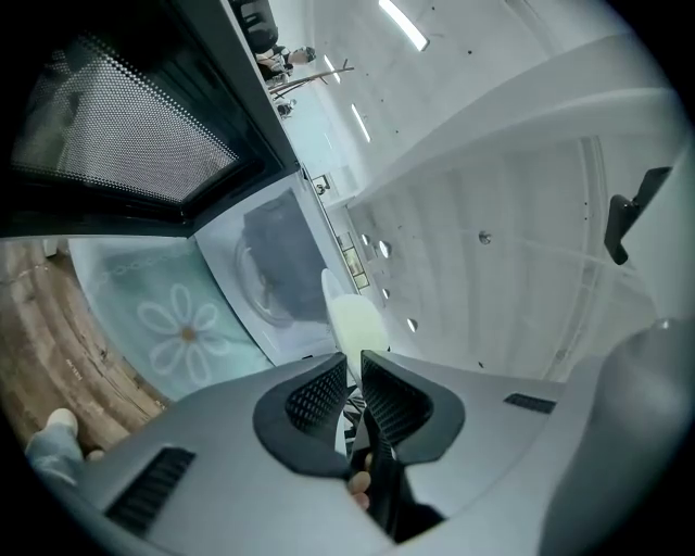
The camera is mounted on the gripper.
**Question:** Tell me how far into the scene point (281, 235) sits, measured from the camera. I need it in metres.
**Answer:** about 0.265 m

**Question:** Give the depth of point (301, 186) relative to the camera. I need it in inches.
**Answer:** about 9.2 in

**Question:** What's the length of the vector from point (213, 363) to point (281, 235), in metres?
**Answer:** about 0.240 m

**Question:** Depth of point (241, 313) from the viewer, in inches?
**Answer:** about 11.0 in

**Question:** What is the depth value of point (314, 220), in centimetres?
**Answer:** about 25.0 cm

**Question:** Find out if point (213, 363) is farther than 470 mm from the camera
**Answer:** nope

